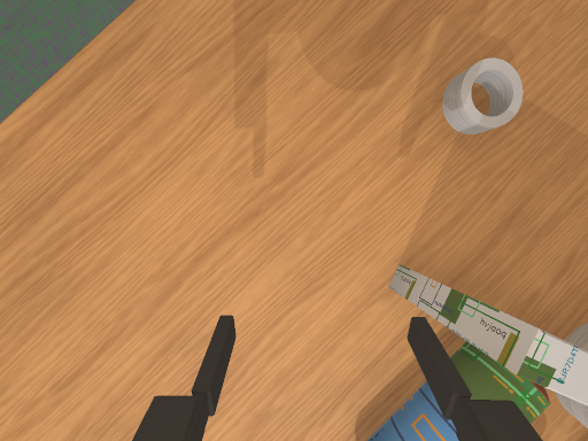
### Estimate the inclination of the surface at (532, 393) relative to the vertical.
77°

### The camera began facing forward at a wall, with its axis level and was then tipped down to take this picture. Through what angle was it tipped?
83°

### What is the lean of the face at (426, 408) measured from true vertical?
6°

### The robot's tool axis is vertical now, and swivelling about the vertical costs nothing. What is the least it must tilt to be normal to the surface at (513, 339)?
90°

